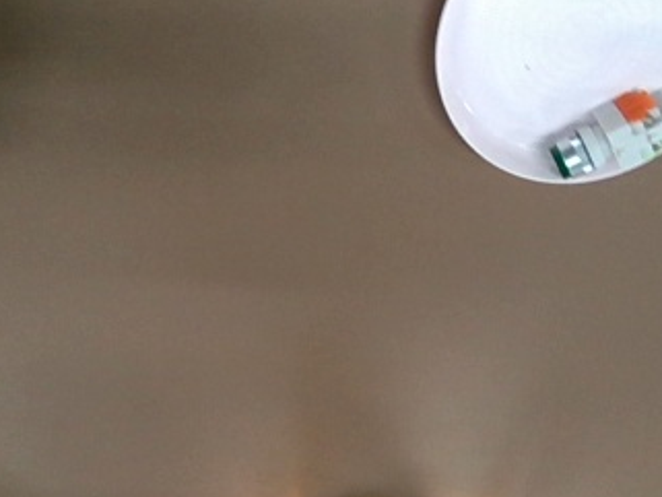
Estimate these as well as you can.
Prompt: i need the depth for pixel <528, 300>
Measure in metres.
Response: 0.608 metres

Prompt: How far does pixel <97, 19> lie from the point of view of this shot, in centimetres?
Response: 48.3 centimetres

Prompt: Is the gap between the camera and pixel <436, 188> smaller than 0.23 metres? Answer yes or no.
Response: no

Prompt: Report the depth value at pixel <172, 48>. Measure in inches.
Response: 19.5 inches

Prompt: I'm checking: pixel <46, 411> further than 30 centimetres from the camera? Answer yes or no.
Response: yes

